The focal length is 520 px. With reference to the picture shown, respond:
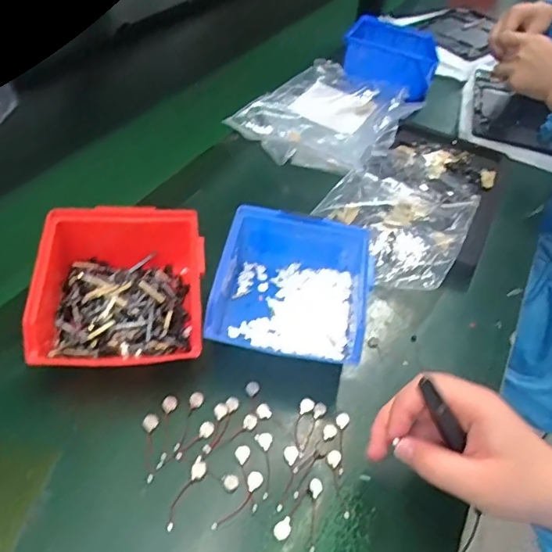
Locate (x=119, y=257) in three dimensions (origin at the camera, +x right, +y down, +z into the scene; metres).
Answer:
(-0.139, -0.016, 0.459)

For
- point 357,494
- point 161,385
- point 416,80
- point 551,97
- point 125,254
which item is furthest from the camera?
point 416,80

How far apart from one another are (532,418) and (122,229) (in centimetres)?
75.4

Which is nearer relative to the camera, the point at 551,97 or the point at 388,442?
the point at 388,442

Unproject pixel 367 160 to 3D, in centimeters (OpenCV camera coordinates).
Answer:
(10.7, -13.6, 61.0)

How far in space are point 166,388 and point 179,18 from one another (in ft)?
3.828

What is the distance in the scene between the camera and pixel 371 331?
46.3cm

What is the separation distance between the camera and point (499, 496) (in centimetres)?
28.9

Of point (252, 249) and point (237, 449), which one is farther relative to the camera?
point (252, 249)

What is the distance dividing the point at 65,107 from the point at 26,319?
1180 millimetres

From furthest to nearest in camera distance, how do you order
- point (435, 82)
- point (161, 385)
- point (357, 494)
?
point (435, 82) > point (161, 385) > point (357, 494)

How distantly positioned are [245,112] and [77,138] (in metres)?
0.924

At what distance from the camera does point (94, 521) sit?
12.93 inches

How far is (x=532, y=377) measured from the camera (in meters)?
0.835

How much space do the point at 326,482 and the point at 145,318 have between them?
0.627ft

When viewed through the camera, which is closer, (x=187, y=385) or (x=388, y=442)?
(x=388, y=442)

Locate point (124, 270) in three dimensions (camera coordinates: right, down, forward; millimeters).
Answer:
(-131, -4, 451)

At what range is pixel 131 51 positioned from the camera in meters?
1.336

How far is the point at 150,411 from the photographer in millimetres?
381

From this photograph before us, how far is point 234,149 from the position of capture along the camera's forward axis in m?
0.658

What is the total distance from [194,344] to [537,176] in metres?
0.542

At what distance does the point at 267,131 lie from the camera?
649 millimetres

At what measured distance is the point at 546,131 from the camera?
689mm
